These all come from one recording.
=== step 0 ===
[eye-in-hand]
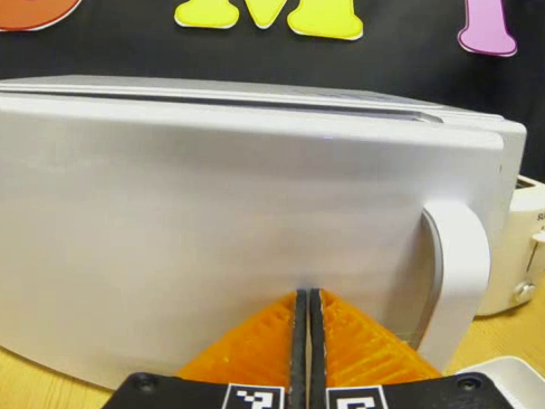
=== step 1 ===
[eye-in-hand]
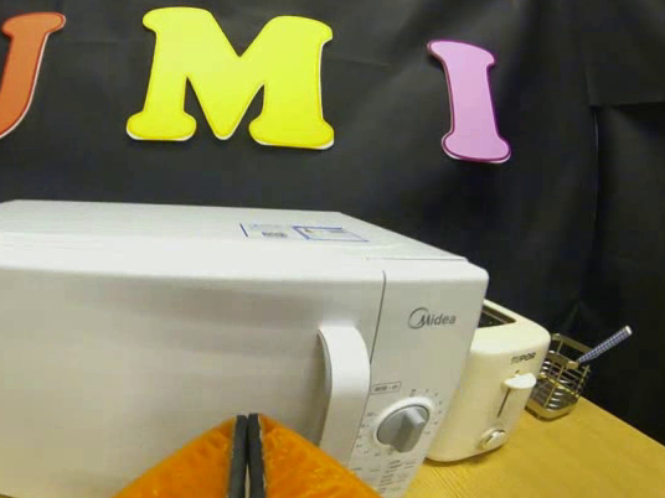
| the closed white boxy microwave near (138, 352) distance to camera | 0.16 m |
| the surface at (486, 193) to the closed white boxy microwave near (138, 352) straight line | 0.71 m |
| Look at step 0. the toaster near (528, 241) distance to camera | 0.27 m |
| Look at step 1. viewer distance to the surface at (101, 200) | 0.53 m |
